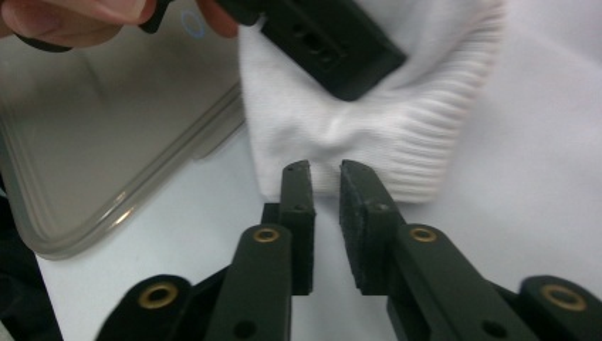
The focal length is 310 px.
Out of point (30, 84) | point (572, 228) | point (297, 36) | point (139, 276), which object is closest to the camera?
point (297, 36)

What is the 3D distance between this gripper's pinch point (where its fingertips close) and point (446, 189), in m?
0.04

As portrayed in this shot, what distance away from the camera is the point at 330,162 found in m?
0.10

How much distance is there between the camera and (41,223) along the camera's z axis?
16.2 centimetres

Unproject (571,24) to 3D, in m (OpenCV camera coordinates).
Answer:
(0.107, -0.057, 0.121)

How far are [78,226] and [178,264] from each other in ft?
0.20

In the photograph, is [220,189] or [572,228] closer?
[572,228]

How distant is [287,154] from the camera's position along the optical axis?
3.84 inches

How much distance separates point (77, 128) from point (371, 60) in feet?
0.59

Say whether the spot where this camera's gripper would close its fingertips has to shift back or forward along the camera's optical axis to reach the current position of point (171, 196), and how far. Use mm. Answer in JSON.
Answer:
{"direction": "forward", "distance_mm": 36}

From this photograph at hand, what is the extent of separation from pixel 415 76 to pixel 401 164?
2.5 centimetres

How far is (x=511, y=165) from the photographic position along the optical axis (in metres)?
0.11

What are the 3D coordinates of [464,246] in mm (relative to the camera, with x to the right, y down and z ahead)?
(57, 26, 106)

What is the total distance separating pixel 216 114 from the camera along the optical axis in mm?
153

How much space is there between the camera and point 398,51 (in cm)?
7.7

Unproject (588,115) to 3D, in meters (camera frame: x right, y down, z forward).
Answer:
(0.102, -0.019, 0.108)

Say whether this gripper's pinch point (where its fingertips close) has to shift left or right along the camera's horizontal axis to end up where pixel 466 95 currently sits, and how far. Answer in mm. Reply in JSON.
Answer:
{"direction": "right", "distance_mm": 37}

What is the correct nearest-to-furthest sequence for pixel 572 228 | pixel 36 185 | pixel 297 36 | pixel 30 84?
1. pixel 297 36
2. pixel 572 228
3. pixel 36 185
4. pixel 30 84

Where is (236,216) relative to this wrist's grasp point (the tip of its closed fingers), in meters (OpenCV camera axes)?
(-0.037, 0.014, 0.023)

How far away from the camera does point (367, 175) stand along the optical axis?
0.278 feet

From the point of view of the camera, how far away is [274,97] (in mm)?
88

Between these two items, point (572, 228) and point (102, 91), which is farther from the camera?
point (102, 91)

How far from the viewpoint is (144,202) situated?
0.496ft

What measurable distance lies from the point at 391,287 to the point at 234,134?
105mm

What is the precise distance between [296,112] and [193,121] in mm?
85

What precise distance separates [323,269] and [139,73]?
15.3cm

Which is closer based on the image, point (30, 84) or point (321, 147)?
point (321, 147)
